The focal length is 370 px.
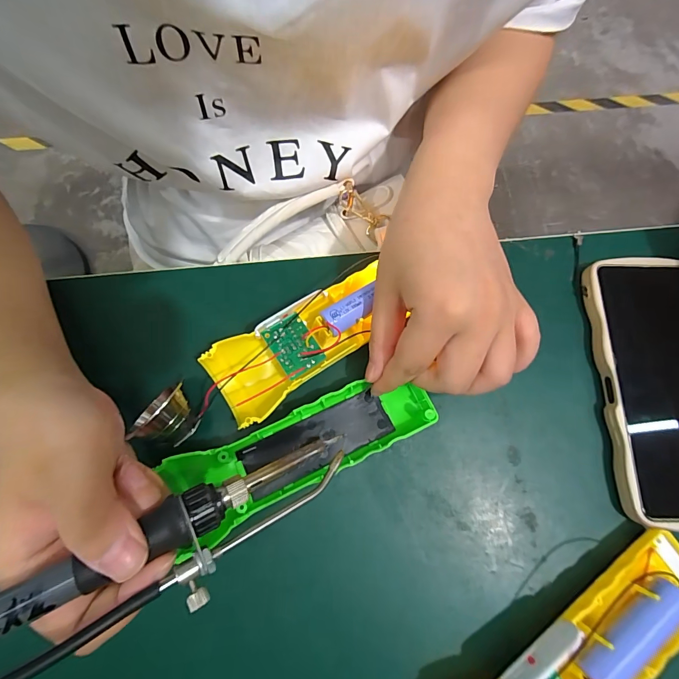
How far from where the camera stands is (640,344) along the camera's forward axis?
0.30 meters

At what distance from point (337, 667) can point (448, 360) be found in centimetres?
17.9

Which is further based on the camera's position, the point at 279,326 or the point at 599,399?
the point at 599,399

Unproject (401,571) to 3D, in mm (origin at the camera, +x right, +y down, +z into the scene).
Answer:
(35, 132, 218)

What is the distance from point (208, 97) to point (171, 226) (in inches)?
6.09

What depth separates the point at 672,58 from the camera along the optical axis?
1.26 m

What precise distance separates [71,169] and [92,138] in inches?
46.02

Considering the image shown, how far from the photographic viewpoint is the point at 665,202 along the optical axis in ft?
3.78

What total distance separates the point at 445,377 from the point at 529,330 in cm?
5.4

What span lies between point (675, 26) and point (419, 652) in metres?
2.10

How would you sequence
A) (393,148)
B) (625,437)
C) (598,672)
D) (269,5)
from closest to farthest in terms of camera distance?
(269,5) < (598,672) < (625,437) < (393,148)

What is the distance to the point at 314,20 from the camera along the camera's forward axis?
6.53 inches

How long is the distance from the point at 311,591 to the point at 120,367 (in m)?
0.18

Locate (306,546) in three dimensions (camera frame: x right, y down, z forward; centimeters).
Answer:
(-1.9, 12.1, 22.2)

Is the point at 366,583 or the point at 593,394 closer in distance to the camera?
the point at 366,583

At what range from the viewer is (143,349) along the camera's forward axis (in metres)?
0.25

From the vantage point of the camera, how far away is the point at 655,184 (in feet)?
3.85

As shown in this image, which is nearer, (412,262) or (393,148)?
(412,262)

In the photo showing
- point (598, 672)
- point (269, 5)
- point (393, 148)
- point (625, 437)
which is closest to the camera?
point (269, 5)

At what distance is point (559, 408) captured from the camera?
0.831ft

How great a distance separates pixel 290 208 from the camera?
0.891 feet

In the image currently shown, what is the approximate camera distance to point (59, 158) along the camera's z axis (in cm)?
108.9

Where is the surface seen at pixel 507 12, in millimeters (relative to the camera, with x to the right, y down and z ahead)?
(90, -176, 197)
